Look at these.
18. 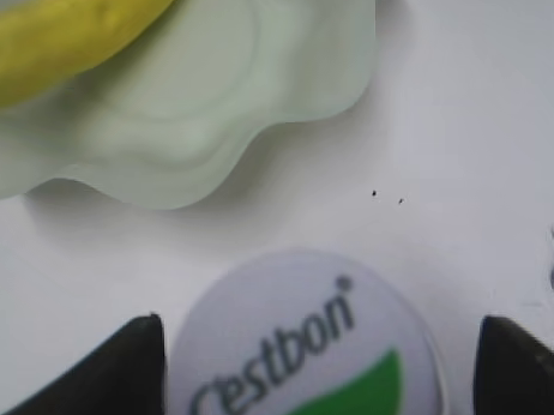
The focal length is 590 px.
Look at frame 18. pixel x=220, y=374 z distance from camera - 7.3 centimetres
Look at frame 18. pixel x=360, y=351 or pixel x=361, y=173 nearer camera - pixel x=360, y=351
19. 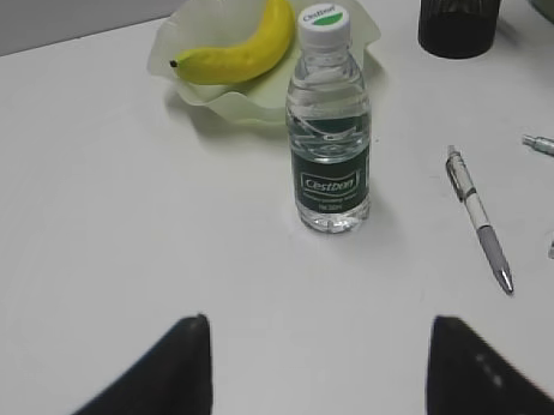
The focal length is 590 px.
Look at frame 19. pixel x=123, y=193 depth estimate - 51.1 centimetres
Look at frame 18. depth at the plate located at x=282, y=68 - 27.5 centimetres
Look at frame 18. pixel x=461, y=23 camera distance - 27.9 centimetres
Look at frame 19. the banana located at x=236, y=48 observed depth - 55.9 centimetres
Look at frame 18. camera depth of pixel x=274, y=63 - 27.7 centimetres
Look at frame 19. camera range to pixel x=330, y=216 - 43.9 centimetres
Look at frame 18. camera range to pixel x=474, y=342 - 23.3 centimetres
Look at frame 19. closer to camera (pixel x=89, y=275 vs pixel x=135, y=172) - pixel x=89, y=275
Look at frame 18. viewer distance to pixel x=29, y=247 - 26.3 centimetres
